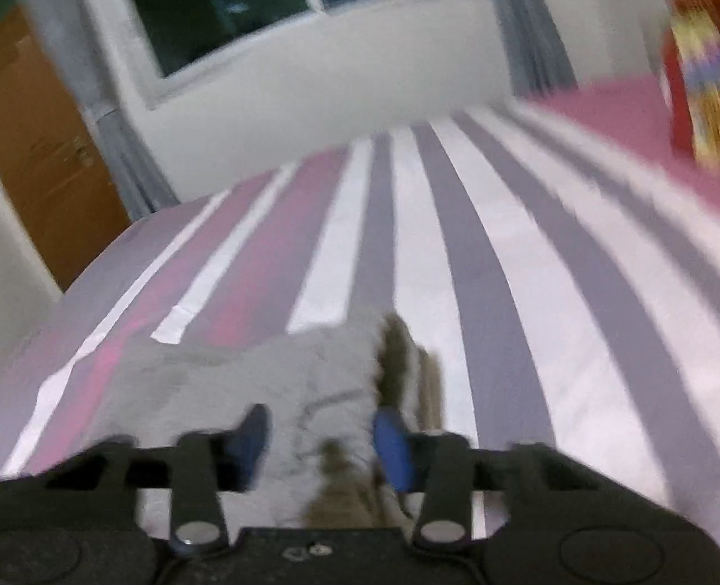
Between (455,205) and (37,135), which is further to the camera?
(37,135)

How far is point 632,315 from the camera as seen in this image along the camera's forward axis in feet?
0.843

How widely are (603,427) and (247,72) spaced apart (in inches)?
69.88

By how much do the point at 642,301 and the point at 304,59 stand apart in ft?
5.343

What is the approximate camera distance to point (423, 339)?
12.35 inches

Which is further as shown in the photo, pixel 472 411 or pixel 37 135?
pixel 37 135

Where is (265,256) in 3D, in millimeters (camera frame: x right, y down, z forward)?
(-128, -50, 549)

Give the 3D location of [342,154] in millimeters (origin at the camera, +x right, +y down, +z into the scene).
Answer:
(-37, -330, 943)

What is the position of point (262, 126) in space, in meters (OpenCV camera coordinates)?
(-0.405, -0.722, 1.637)

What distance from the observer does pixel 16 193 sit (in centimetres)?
170.4

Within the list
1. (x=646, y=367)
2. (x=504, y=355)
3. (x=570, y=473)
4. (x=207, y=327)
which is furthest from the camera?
(x=207, y=327)

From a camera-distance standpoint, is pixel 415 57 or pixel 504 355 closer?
pixel 504 355

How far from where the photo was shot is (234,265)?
559mm

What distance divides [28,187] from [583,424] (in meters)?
2.546

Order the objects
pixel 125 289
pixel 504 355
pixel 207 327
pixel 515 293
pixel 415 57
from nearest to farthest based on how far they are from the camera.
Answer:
pixel 504 355
pixel 515 293
pixel 207 327
pixel 125 289
pixel 415 57

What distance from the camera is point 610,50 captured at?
52.20 inches

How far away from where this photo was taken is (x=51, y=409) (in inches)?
15.57

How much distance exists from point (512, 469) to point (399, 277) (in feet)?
1.075

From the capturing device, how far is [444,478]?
0.242ft

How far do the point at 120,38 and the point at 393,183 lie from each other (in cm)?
169.1

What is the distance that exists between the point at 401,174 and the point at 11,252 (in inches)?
93.69

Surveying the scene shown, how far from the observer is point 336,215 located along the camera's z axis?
59.3 centimetres

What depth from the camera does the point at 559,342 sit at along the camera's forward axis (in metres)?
0.263
